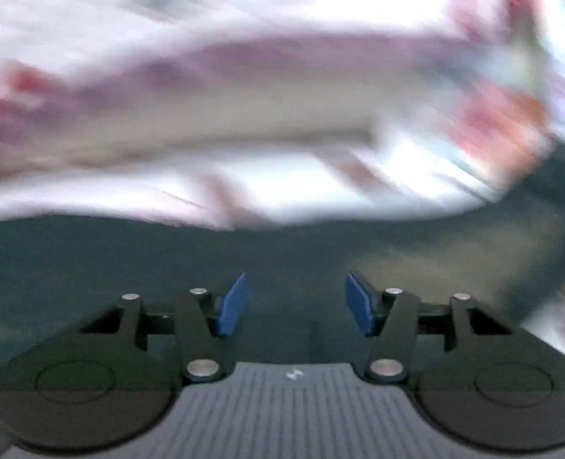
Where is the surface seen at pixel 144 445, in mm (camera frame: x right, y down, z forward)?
(-23, 37, 41)

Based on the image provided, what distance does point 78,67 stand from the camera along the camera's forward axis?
21.2 centimetres

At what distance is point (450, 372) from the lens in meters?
0.057

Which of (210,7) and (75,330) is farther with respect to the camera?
(210,7)

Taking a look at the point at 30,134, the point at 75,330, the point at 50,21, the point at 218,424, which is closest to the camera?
the point at 218,424

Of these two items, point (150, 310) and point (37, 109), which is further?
point (37, 109)

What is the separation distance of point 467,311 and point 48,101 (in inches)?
13.26

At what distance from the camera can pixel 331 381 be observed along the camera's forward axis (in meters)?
0.059

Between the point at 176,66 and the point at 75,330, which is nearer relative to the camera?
the point at 75,330

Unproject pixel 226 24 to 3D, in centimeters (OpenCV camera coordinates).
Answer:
(-5.5, -19.3, 25.4)

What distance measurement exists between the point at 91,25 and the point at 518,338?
0.327 m

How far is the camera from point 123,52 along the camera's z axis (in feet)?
0.743

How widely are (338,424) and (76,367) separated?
5.7cm

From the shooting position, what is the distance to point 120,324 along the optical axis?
3.11 inches

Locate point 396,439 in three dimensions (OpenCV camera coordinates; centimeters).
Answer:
(1.9, 3.6, 4.3)

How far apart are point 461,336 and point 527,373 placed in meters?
0.022

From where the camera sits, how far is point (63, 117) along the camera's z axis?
24.1 cm

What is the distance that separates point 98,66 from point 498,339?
32.4cm

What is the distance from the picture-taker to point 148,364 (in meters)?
0.062

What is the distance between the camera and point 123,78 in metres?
0.247

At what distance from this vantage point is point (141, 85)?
0.264 m

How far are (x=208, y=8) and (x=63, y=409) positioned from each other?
0.305 m

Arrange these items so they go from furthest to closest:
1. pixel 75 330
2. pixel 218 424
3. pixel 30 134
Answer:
pixel 30 134 → pixel 75 330 → pixel 218 424
